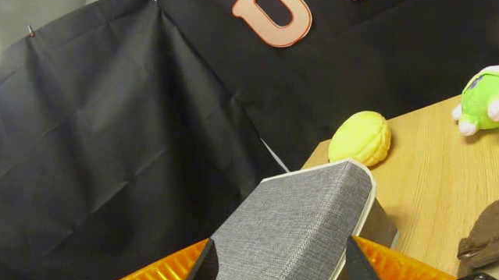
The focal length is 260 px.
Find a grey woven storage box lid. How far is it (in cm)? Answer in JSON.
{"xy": [284, 242], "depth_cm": 23.2}
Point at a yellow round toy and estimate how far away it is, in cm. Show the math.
Pixel: (359, 137)
Edge pixels: (334, 134), (391, 142)
Apparent span = √((391 − 334)² + (142 − 134)²) = 58 px
Real span ≈ 13.2 cm
Distance from the camera = focal length × real span ÷ apparent span = 260 × 13.2 ÷ 58 = 59.2 cm
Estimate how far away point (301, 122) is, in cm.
103.8
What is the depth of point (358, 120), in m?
0.578
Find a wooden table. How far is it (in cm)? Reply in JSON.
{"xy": [444, 180], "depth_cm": 36.9}
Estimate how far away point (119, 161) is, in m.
0.784
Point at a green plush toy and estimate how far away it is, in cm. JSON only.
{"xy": [492, 101], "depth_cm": 30.1}
